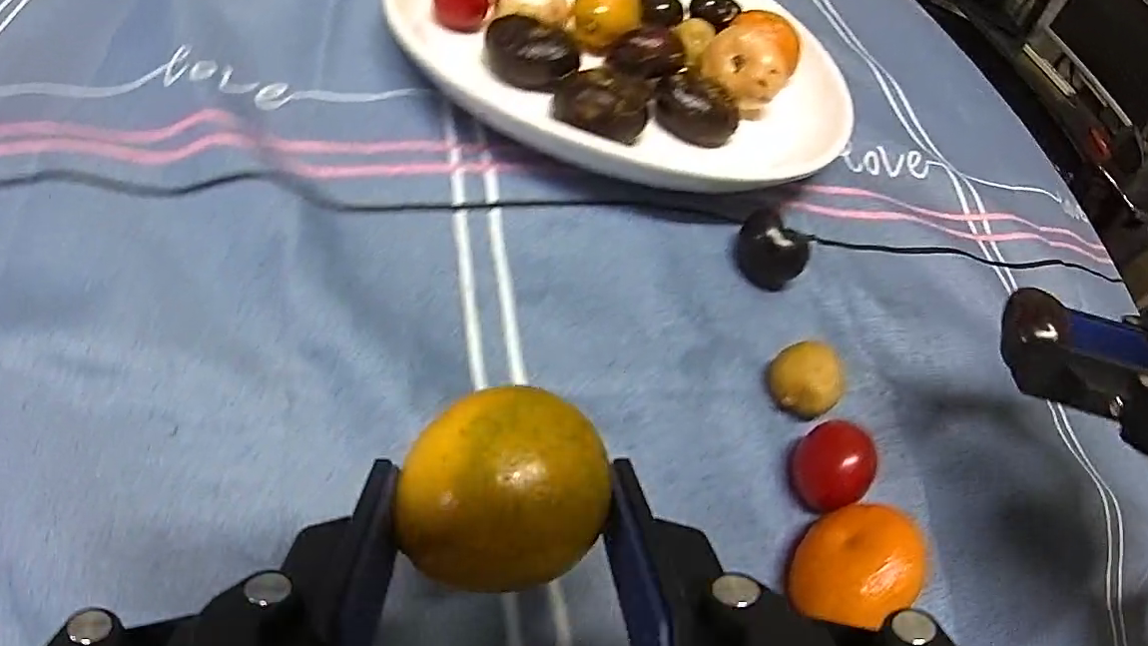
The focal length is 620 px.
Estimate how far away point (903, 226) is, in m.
0.279
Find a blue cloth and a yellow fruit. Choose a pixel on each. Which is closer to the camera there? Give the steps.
Blue cloth: pixel (80, 294), depth ≈ 18.6 cm
Yellow fruit: pixel (501, 496), depth ≈ 9.9 cm
Depths: 9.9 < 18.6
Closer: yellow fruit
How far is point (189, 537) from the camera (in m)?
0.153
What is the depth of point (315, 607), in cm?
7.6
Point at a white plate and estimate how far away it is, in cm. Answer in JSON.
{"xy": [807, 127], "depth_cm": 28.6}
